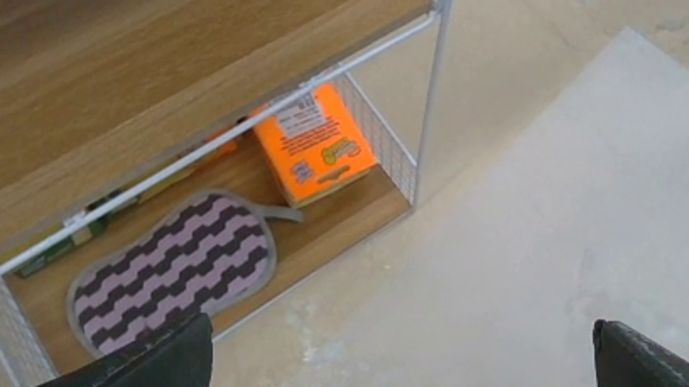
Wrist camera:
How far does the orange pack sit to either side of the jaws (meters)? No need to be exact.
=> left 0.08 m
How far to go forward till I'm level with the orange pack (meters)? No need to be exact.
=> around 0.30 m
